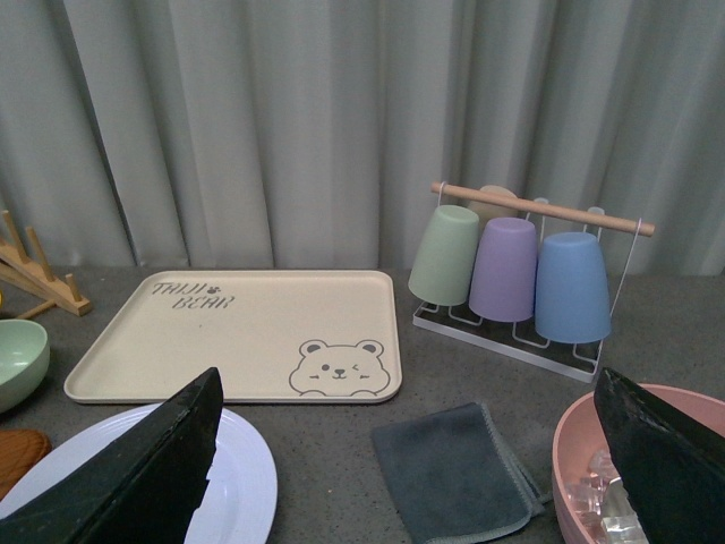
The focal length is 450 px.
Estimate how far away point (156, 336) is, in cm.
61.1
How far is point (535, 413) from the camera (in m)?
0.486
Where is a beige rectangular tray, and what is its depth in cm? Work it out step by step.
Location: (288, 334)
Opposite edges: (99, 337), (397, 337)
Size in pixels = 397 - 99 = 298 px
True size ~ 39.6 cm
Distance from the camera = focal length * true size / size in pixels = 450 * 39.6 / 298 = 59.8 cm
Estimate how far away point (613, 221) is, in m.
0.501
